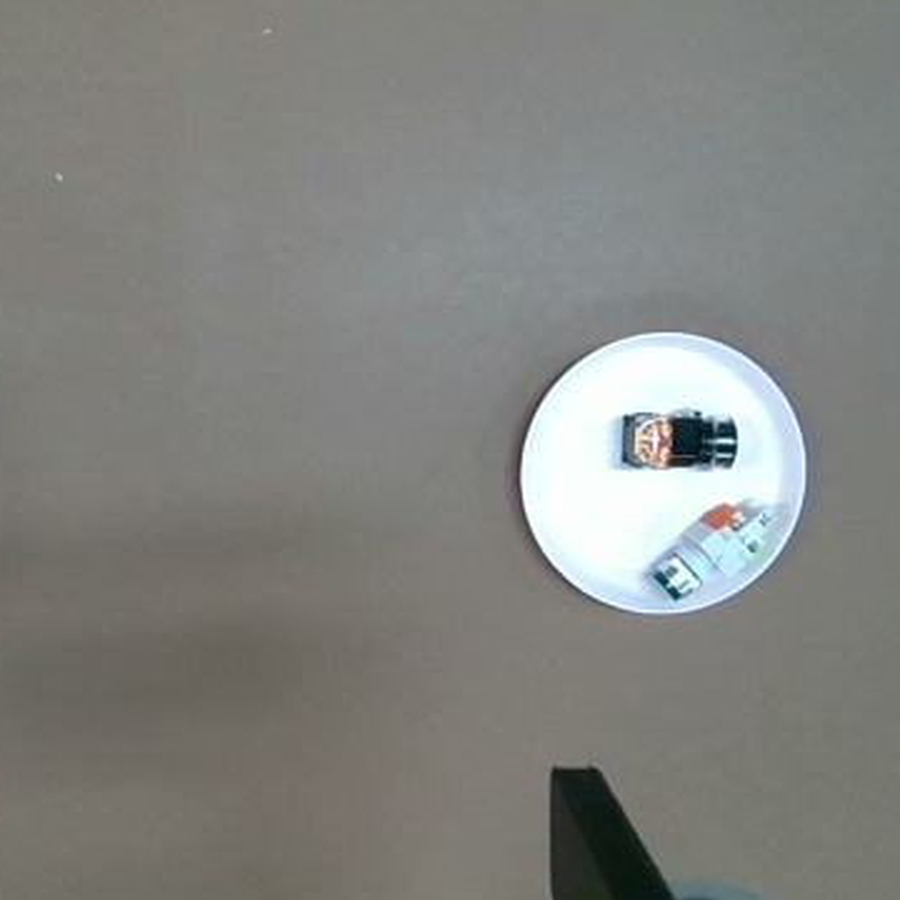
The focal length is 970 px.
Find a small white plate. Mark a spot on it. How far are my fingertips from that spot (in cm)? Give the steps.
Where the fingertips would meet: at (264, 788), depth ≈ 16.4 cm
Small white plate: at (603, 518), depth ≈ 64.7 cm
Ahead = object depth − fingertip depth = 64.7 − 16.4 = 48.3 cm
Right of the fingertips ≈ 19.5 cm
Down from the fingertips ≈ -0.5 cm
Total distance = √(ahead² + right² + down²) = √(48.3² + 19.5² + (-0.5)²) = 52.1 cm
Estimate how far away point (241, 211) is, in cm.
64.4
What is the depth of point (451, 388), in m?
0.649
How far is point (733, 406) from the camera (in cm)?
63.9
